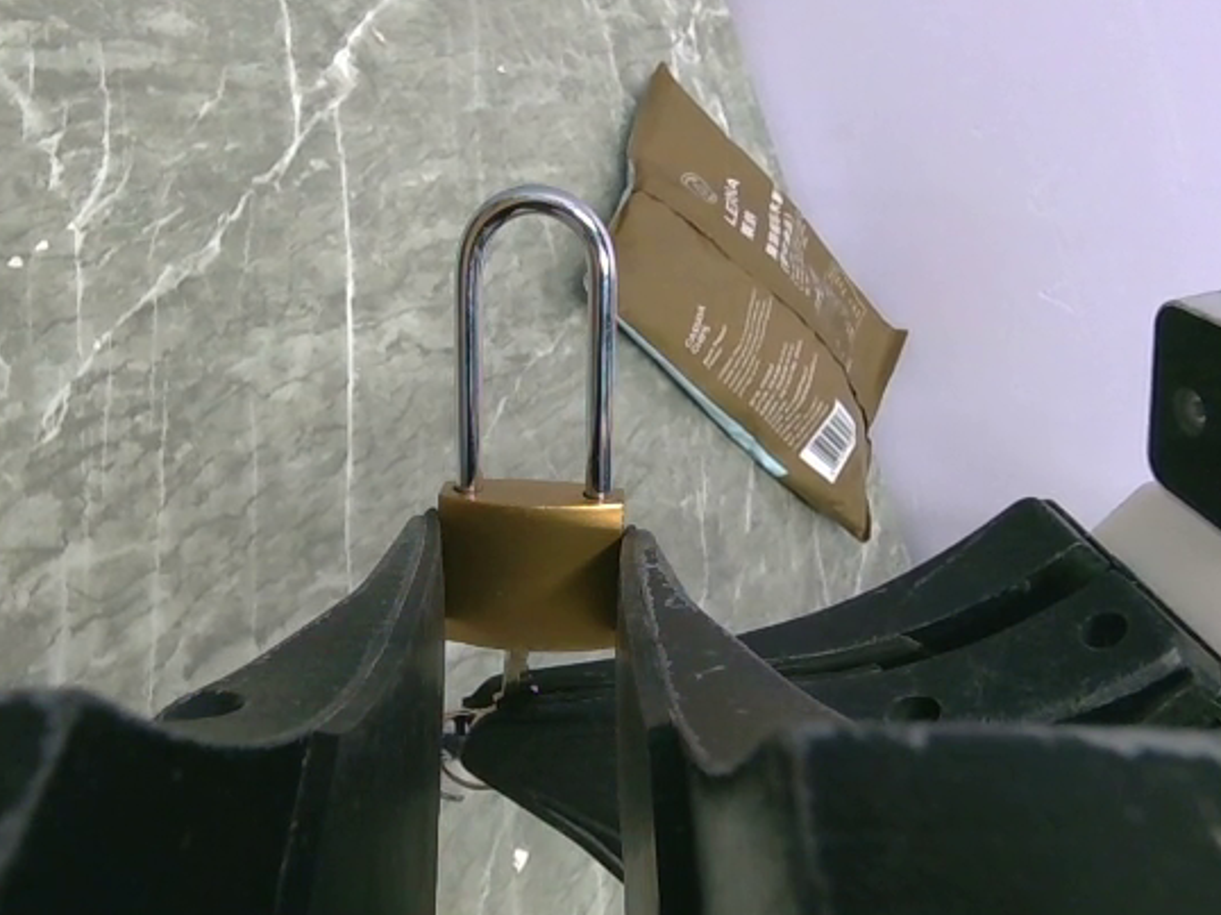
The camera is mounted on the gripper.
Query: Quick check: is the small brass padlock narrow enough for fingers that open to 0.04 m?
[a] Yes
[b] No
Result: [a] Yes
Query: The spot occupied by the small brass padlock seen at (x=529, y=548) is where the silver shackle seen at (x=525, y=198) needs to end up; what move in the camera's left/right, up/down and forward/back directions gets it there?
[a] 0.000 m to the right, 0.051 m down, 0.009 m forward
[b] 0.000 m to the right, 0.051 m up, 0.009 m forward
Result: [a] 0.000 m to the right, 0.051 m down, 0.009 m forward
